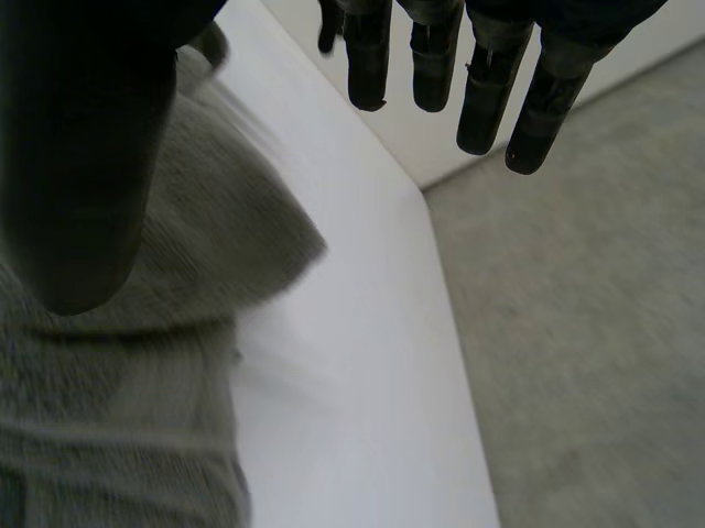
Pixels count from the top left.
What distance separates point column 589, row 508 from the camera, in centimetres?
roughly 51.8 cm
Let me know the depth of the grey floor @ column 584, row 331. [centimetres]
roughly 61.9 cm
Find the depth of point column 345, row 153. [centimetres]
roughly 66.1 cm
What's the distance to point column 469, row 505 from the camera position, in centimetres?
roughly 51.2 cm
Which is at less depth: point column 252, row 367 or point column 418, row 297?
point column 252, row 367
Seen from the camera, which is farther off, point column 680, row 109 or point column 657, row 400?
point column 680, row 109
